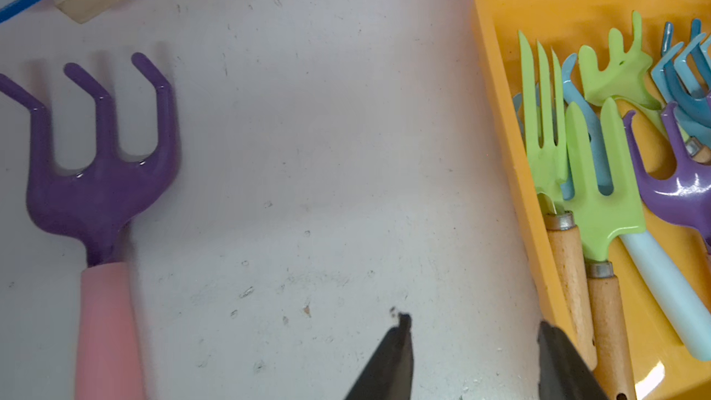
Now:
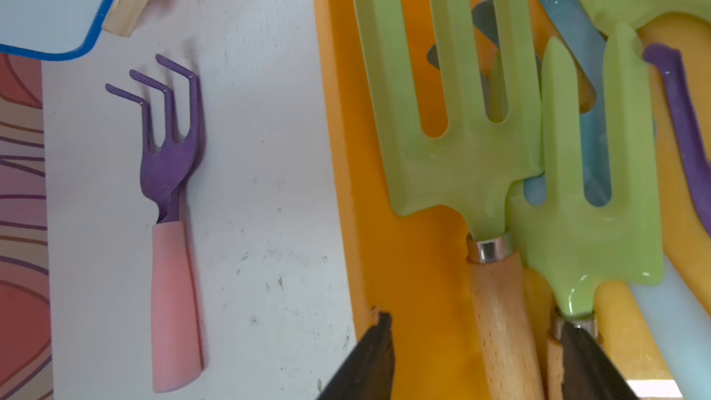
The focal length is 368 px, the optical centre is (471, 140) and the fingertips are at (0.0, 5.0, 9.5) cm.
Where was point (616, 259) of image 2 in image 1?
[621, 222]
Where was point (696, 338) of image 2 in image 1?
[658, 256]
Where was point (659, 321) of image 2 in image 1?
[640, 253]
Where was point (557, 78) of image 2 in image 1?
[578, 124]
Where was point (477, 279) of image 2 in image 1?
[562, 240]
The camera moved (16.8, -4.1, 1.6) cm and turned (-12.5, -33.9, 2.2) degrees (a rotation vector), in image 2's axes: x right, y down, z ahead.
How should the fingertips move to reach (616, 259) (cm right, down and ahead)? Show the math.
In image 1: (621, 222)
Lens distortion: small
Corrected for the turn = (621, 222) rotated by (12.5, 33.9, -2.2) degrees = (1008, 148)
Shift in x = 1008 - 616 = 392 px
Pixels from centre = 1008 - 471 = 537 px
Depth = (focal length × move right - pixels from centre × move ahead) / shift = (368 × 16.8 - 537 × 1.6) / 392 = (6182.4 - 859.2) / 392 = 5323.2 / 392 = 13.6 cm
Right of the camera ≈ 5.4 cm
Down from the camera ≈ 4.1 cm
From the fingertips = (right, down, depth) - fingertips = (5.4, 4.1, 13.6) - (0.0, 5.0, 9.5) = (5.4, -0.9, 4.1) cm
Between the fingers? no
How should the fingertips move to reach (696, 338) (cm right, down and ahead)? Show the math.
In image 1: (658, 256)
Lens distortion: small
Corrected for the turn = (658, 256) rotated by (12.5, 33.9, -2.2) degrees = (1101, 207)
Shift in x = 1101 - 696 = 405 px
Pixels from centre = 1101 - 471 = 630 px
Depth = (focal length × move right - pixels from centre × move ahead) / shift = (368 × 16.8 - 630 × 1.6) / 405 = (6182.4 - 1008) / 405 = 5174.4 / 405 = 12.8 cm
Right of the camera ≈ 7.8 cm
Down from the camera ≈ 6.5 cm
From the fingertips = (right, down, depth) - fingertips = (7.8, 6.5, 12.8) - (0.0, 5.0, 9.5) = (7.8, 1.5, 3.3) cm
Between the fingers? no
